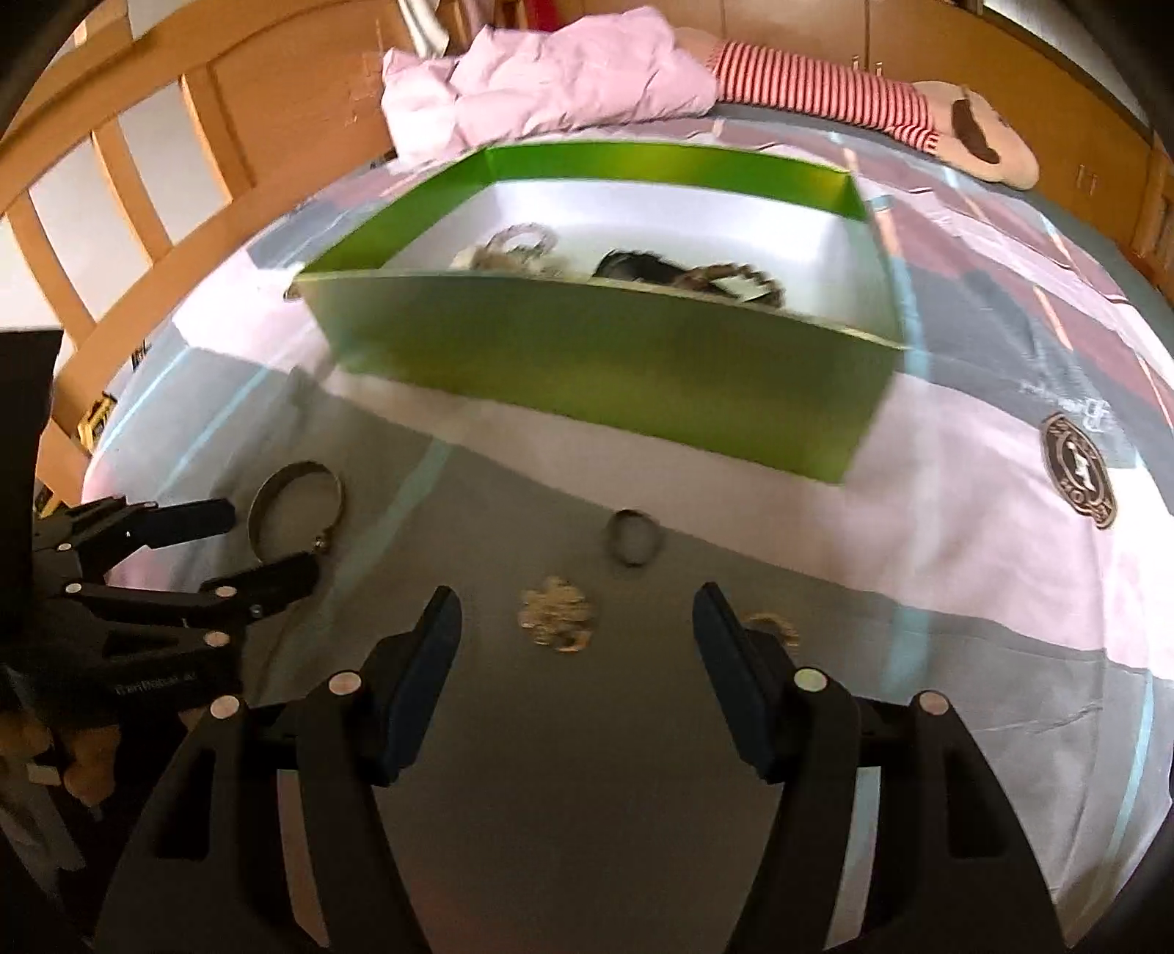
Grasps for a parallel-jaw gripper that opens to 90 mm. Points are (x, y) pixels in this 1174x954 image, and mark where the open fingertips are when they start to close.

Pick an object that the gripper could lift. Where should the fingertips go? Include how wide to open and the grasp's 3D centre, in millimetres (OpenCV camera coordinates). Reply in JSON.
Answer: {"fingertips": [[499, 641], [608, 579]], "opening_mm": 43, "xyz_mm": [-9, 45, 147]}

